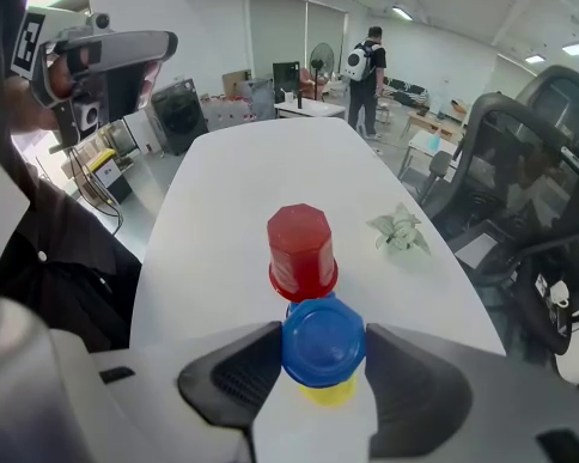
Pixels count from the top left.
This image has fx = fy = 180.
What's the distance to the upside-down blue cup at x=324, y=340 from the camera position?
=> 8.9 centimetres.
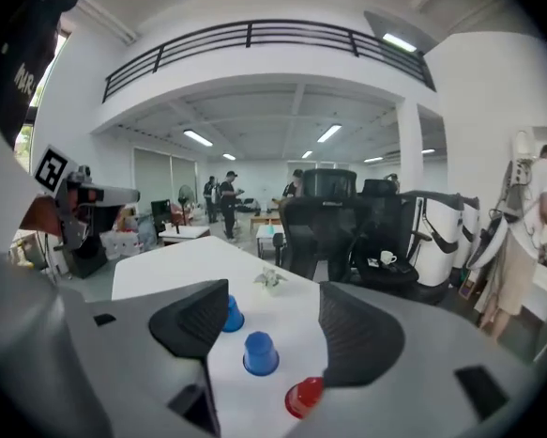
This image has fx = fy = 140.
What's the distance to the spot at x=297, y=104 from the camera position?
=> 194.6 centimetres.
